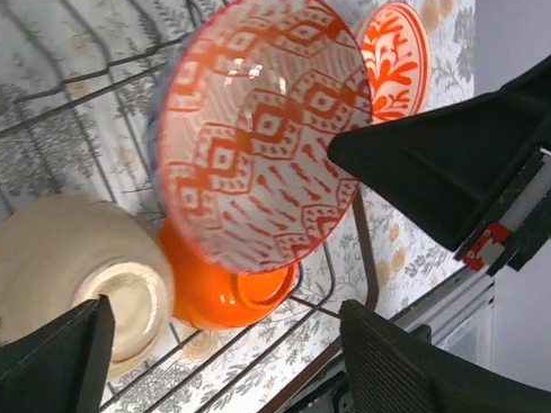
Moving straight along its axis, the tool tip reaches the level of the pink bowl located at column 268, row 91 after four inches.
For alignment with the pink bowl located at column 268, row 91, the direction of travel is right.
